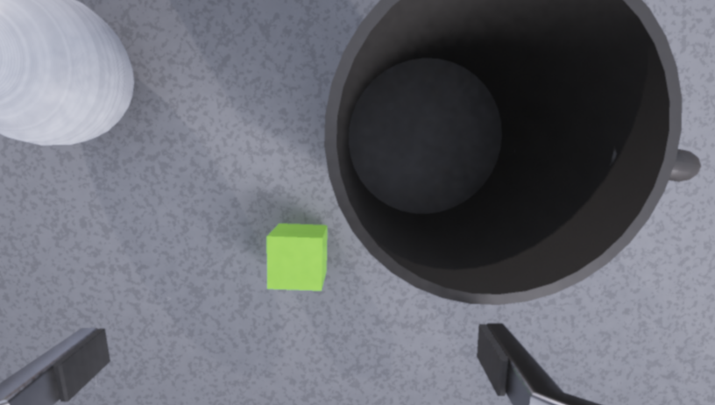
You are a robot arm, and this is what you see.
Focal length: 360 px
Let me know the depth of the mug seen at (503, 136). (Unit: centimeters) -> 19.1 cm
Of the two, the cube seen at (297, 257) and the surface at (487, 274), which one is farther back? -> the cube seen at (297, 257)
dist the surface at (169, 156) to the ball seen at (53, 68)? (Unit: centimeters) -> 6.9 cm
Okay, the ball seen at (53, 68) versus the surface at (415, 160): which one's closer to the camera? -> the ball seen at (53, 68)
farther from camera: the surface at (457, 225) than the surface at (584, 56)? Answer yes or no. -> yes
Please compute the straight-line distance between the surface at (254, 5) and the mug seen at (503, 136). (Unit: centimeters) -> 14.7 cm
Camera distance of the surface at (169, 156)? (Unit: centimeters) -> 20.0 cm
